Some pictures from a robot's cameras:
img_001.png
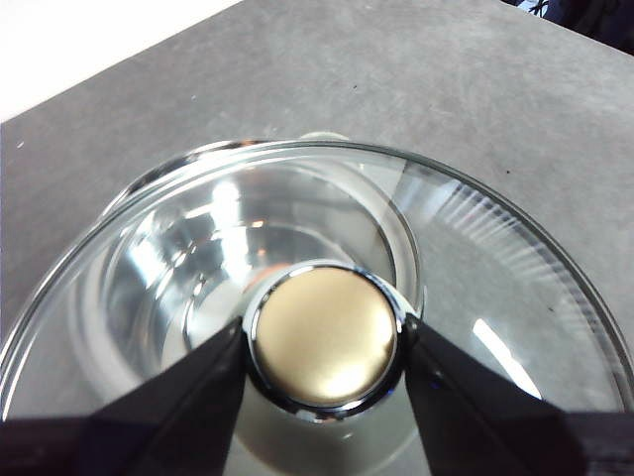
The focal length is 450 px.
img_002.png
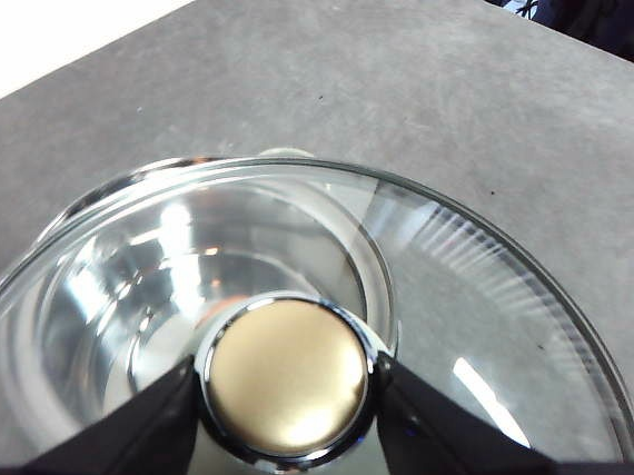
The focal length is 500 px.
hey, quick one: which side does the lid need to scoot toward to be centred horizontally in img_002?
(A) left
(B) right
(A) left
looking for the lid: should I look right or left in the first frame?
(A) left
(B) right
(B) right
